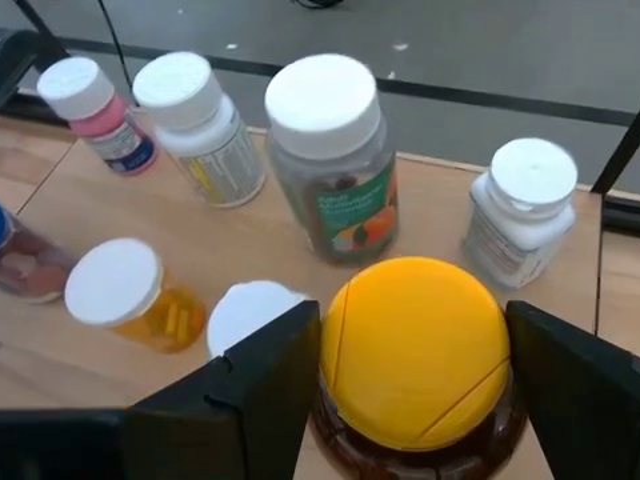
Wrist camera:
**Question:** In standard image coordinates, where y grows downward, which of the small white bottle at (523, 214) or the yellow cap at (414, 338) has the larger y value?
**Answer:** the yellow cap

**Question:** Cropping in from just one edge, from which edge, top or bottom, would the small white bottle at (523, 214) survive longer than the yellow cap at (414, 338)?
**Answer:** bottom

**Question:** To find the yellow cap at (414, 338) in the image after spotting the small white bottle at (523, 214), should I look right or left?
**Answer:** left

**Question:** Suppose the small white bottle at (523, 214) gets packed so it sits right over the yellow cap at (414, 338). In the photo, does the small white bottle at (523, 214) move right or left?
**Answer:** left

